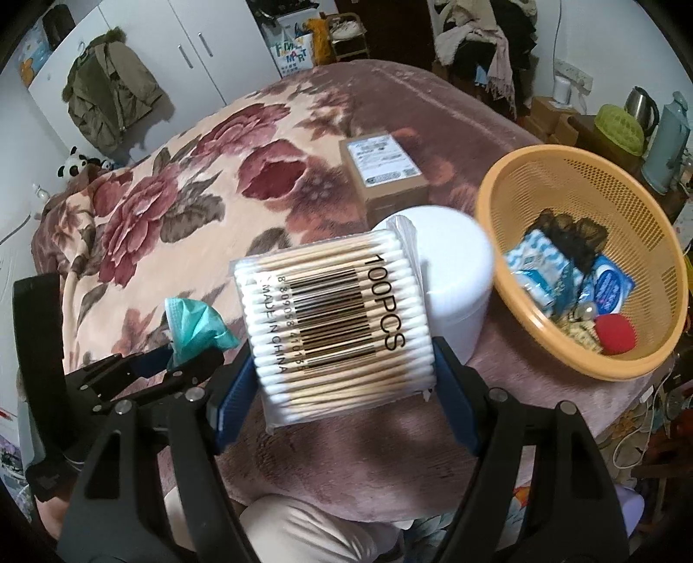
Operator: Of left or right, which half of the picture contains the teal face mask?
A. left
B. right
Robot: A. left
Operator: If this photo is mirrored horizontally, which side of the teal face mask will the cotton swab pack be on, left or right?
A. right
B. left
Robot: B. left
